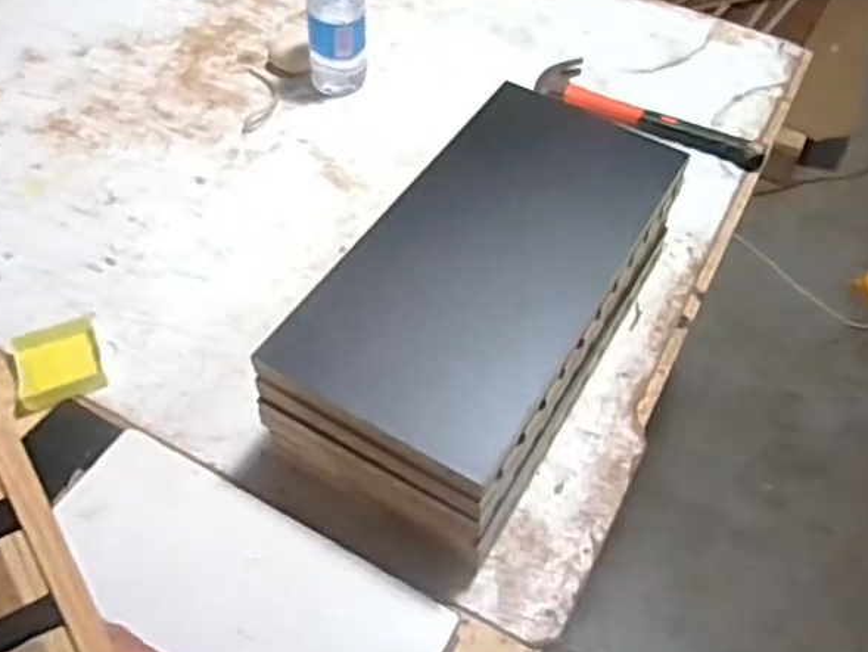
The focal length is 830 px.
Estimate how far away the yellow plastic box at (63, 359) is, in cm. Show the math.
Endpoints: (15, 378), (100, 353)
Real span ~ 7.6 cm
Span in the image = sqrt((100 - 15)**2 + (378 - 353)**2) = 89 px
Depth = focal length * real span / span in the image = 830 * 7.6 / 89 = 70.9 cm
